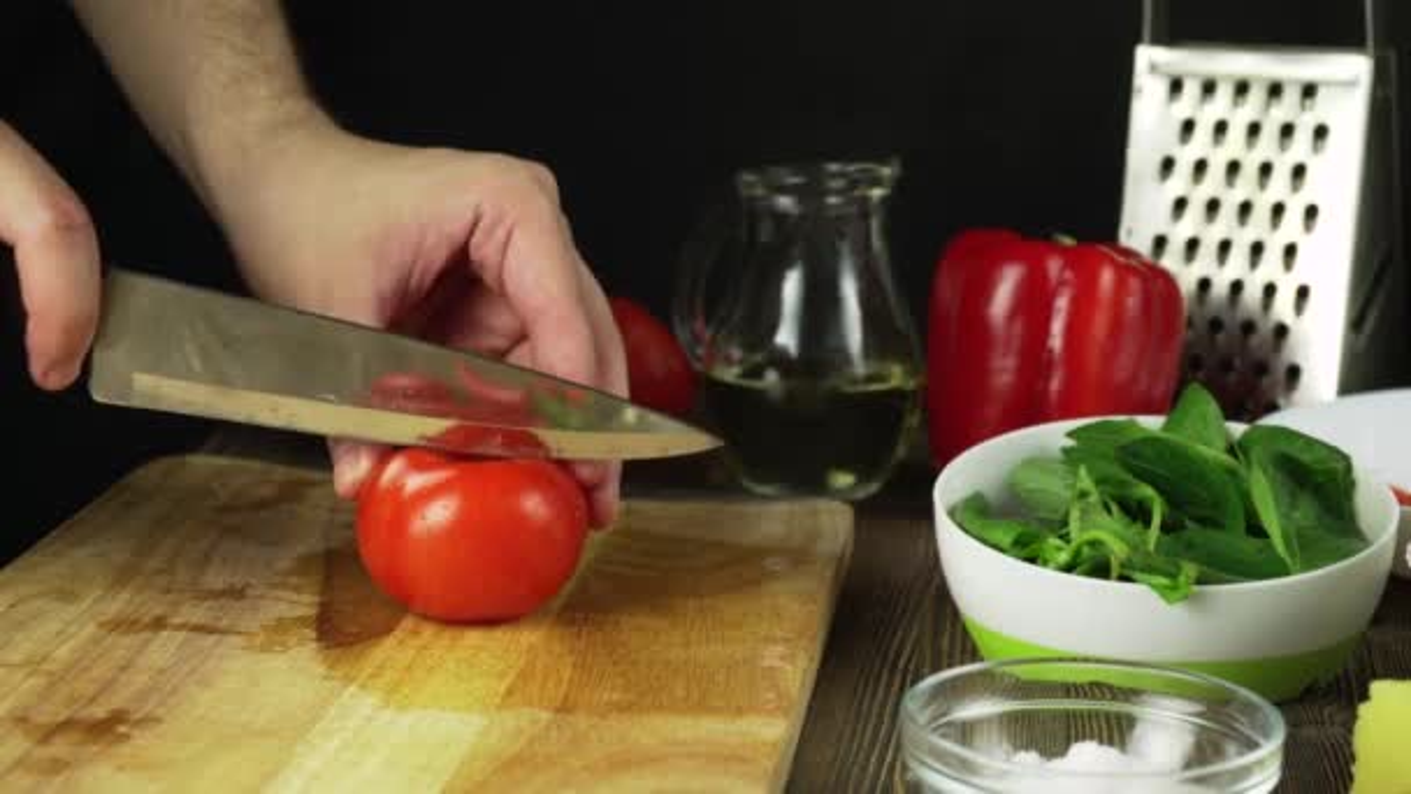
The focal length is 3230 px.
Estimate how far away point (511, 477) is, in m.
1.015
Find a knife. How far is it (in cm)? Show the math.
Pixel: (349, 379)
Opposite edges: (98, 333), (720, 444)
Span in the image = √((720 - 98)² + (444 - 333)²) = 632 px
Real span ≈ 20.3 cm
Distance from the camera = focal length × real span / span in the image = 3230 × 20.3 / 632 = 103.7 cm
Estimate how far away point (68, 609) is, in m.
1.027
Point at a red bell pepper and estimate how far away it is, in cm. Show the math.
Pixel: (1045, 335)
Opposite edges: (927, 356), (1184, 312)
Span in the image = √((1184 - 927)² + (356 - 312)²) = 261 px
Real span ≈ 9.7 cm
Distance from the camera = focal length × real span / span in the image = 3230 × 9.7 / 261 = 120.0 cm
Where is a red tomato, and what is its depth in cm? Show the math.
Pixel: (469, 535)
Opposite edges: (358, 528), (583, 539)
Span in the image = √((583 - 358)² + (539 - 528)²) = 225 px
Real span ≈ 7.1 cm
Distance from the camera = focal length × real span / span in the image = 3230 × 7.1 / 225 = 101.9 cm
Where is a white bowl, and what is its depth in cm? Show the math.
Pixel: (1133, 614)
Opposite edges: (943, 558), (1365, 628)
Span in the image = √((1365 - 943)² + (628 - 558)²) = 428 px
Real span ≈ 12.5 cm
Distance from the camera = focal length × real span / span in the image = 3230 × 12.5 / 428 = 94.3 cm
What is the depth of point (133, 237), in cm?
139.4
